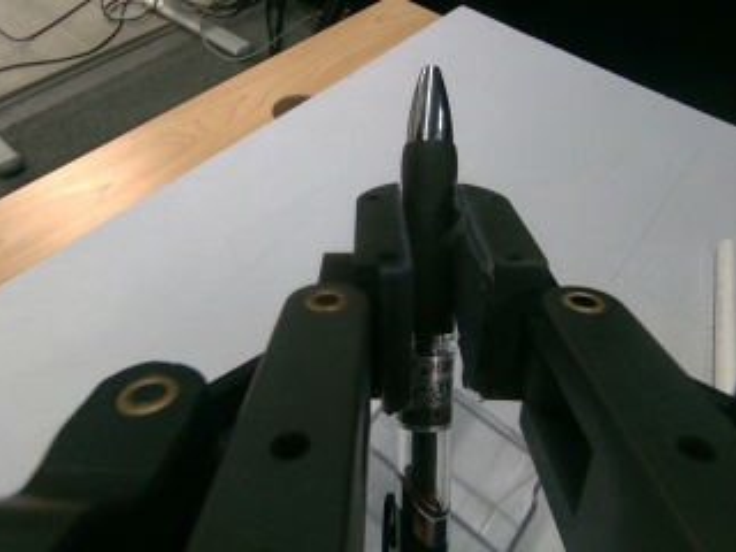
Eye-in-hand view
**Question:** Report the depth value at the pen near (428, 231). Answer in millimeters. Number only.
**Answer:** 97

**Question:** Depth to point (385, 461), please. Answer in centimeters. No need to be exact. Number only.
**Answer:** 26

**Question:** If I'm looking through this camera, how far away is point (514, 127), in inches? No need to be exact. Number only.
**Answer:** 17

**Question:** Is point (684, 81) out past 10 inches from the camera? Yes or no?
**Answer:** yes

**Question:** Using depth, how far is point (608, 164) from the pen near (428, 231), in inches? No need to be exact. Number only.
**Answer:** 15

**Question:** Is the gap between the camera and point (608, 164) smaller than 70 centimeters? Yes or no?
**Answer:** yes

